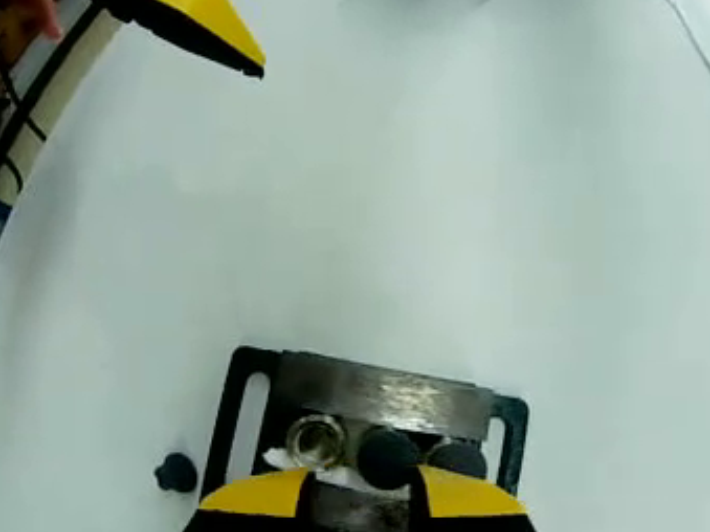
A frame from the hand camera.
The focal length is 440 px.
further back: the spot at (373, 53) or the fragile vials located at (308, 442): The spot at (373, 53)
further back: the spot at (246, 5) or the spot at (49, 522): The spot at (246, 5)
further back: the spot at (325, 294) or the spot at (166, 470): The spot at (325, 294)
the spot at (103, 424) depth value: 0.184 meters
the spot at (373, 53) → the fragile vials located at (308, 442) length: 0.238 meters
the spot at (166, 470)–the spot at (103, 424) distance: 0.045 meters
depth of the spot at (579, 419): 0.188 meters
